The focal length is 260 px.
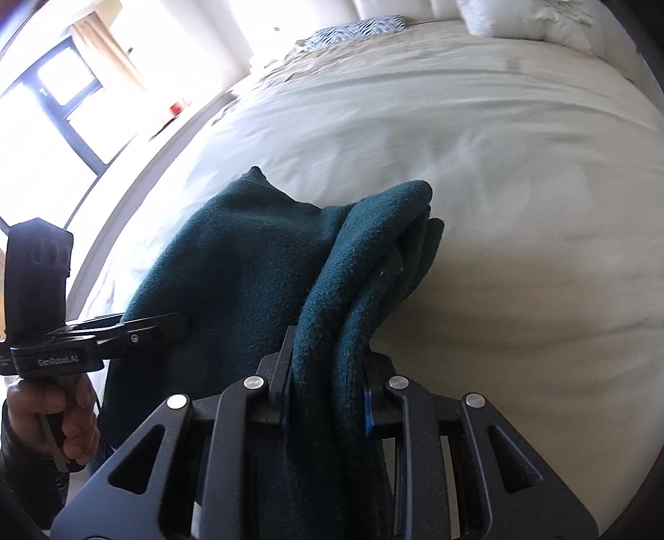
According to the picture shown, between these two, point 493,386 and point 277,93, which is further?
point 277,93

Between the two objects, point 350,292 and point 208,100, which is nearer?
point 350,292

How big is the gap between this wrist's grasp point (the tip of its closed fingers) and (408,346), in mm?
78

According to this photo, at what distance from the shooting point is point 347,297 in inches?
3.84

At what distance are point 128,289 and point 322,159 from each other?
41.5cm

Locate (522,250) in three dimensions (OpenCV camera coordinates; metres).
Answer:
(0.168, -0.015, 0.171)

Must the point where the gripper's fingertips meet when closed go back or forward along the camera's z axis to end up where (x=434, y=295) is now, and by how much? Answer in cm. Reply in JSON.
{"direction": "forward", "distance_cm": 5.7}

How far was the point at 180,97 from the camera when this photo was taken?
168.7 centimetres

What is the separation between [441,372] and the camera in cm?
15.4

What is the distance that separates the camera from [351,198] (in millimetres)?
281

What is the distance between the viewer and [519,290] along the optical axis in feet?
0.517

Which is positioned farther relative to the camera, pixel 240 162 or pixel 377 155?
pixel 240 162

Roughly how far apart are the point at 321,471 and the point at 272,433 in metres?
0.029

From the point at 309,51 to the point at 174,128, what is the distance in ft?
3.557

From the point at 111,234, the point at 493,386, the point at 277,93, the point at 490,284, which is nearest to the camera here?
the point at 493,386

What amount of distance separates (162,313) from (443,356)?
0.660 feet

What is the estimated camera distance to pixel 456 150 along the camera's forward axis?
25.7cm

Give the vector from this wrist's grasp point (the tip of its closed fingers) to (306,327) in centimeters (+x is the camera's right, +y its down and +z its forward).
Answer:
(-0.8, -1.3, -3.2)

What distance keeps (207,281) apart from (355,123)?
342 mm

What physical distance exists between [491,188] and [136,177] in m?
1.512

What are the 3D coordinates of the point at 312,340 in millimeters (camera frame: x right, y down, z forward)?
(-4, 27, 92)

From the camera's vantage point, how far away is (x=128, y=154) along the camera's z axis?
1.742 m

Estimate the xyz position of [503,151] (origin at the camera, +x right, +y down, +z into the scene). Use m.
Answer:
(0.215, -0.140, 0.229)

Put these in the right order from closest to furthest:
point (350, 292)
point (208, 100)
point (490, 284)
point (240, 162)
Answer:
1. point (350, 292)
2. point (490, 284)
3. point (240, 162)
4. point (208, 100)

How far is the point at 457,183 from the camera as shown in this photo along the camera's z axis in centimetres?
23.4

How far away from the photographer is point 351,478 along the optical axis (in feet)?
0.223

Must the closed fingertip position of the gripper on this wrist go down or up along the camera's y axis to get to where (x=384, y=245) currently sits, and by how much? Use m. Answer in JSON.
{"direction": "up", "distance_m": 0.046}
